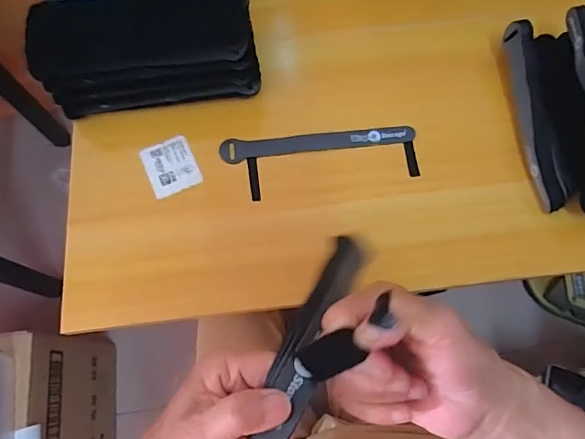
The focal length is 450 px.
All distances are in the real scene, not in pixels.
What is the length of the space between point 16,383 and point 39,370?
0.033 meters

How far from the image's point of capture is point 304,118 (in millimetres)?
470

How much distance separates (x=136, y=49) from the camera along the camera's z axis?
0.434 metres

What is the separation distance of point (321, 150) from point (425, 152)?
0.352 feet

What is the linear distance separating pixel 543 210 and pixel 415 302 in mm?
288

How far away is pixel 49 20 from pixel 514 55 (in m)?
0.463

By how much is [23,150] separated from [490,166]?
1.047 meters

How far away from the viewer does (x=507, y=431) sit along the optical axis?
23.7cm

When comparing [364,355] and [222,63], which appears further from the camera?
[222,63]

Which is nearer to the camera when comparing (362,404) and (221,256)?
(362,404)

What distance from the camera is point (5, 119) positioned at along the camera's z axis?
1.048 metres

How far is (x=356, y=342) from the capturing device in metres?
0.218

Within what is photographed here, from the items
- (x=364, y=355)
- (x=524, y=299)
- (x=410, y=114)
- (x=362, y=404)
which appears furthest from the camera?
(x=524, y=299)

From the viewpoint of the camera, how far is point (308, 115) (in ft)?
1.548

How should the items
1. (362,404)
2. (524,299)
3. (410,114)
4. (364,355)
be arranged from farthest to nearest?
(524,299) > (410,114) > (362,404) > (364,355)

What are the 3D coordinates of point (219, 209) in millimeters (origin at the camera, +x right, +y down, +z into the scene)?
(-72, -10, 441)

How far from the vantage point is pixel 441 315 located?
0.214 meters

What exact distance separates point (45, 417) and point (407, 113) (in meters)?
0.619

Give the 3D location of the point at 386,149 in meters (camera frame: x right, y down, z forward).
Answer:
(0.097, -0.072, 0.456)

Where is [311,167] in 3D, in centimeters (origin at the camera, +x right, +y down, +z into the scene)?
(1.9, -5.3, 45.5)

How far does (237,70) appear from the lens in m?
0.443

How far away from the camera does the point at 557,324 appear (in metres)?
0.824

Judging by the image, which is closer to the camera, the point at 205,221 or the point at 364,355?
the point at 364,355
